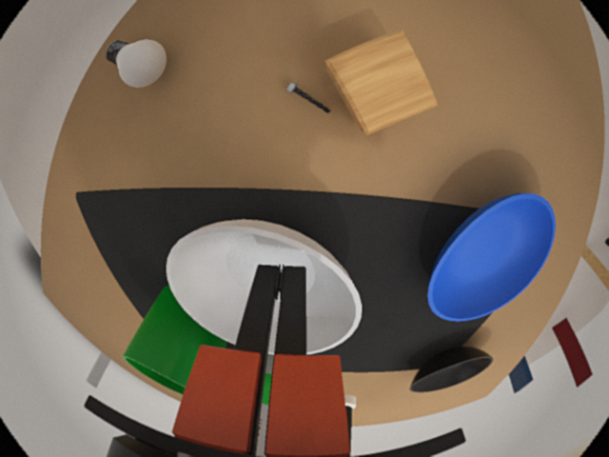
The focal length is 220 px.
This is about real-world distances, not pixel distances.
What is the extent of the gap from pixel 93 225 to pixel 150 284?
9.0 cm

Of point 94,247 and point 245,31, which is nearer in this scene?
point 245,31

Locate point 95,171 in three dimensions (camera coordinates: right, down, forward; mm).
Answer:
(-174, -47, 123)

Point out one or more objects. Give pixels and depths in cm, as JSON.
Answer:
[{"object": "mug", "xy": [168, 343], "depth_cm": 13.3}, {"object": "bolt", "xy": [305, 96], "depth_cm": 8.8}, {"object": "cube", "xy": [381, 82], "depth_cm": 5.9}, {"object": "bulb", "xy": [137, 61], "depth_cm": 6.1}, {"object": "bowl", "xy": [230, 269], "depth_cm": 15.2}]

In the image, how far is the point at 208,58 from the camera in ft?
0.267

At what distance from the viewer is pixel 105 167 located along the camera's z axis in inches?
4.72

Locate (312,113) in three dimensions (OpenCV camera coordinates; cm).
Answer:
(0.4, -5.4, 9.5)

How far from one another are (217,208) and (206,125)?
0.168 feet

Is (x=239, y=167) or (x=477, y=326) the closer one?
(x=239, y=167)

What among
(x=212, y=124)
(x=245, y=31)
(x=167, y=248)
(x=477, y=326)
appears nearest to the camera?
(x=245, y=31)

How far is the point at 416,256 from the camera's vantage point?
13.3 cm

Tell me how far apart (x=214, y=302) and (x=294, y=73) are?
0.156 metres

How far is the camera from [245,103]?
0.310 feet

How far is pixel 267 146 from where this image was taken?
0.106 m

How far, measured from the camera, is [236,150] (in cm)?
10.9

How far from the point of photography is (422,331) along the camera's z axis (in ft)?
0.599

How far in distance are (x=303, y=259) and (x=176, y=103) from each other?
12.0 cm

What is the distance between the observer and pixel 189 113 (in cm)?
9.8
